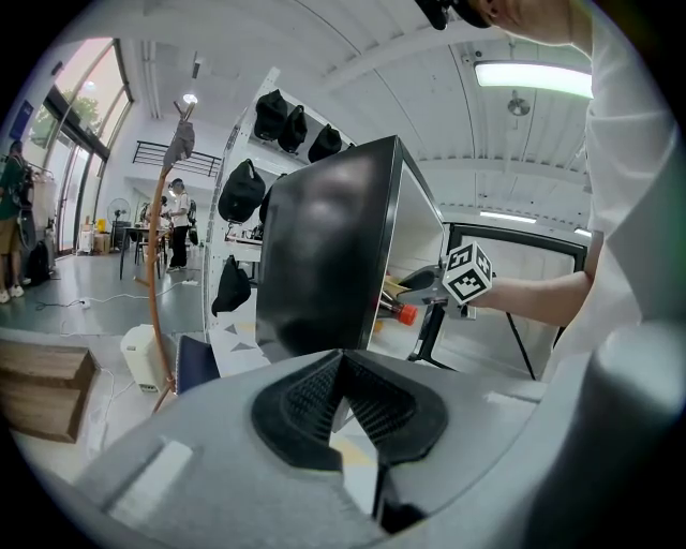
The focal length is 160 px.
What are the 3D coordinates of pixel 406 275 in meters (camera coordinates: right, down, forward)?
(0.218, 0.012, 0.536)

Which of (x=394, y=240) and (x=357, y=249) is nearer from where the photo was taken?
(x=357, y=249)

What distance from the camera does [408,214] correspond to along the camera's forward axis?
39.0cm

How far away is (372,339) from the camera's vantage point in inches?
21.85

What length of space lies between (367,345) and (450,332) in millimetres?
388

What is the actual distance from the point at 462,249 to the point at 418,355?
0.383 m

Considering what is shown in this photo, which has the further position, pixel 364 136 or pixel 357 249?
pixel 364 136

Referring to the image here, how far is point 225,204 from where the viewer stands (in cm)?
51.5

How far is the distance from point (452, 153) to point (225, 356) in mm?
3311

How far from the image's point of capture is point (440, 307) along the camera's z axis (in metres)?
0.457

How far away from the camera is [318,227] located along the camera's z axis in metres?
0.247

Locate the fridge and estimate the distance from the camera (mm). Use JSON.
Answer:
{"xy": [327, 258], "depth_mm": 233}

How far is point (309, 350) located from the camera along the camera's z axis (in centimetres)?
25.8

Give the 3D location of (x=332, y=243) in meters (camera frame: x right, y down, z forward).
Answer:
(-0.015, -0.039, 0.226)

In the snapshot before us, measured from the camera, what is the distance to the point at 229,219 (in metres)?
0.552

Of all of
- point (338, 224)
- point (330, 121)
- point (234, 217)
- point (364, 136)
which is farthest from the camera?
point (364, 136)

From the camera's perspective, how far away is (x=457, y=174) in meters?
2.295

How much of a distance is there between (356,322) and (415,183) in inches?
8.93
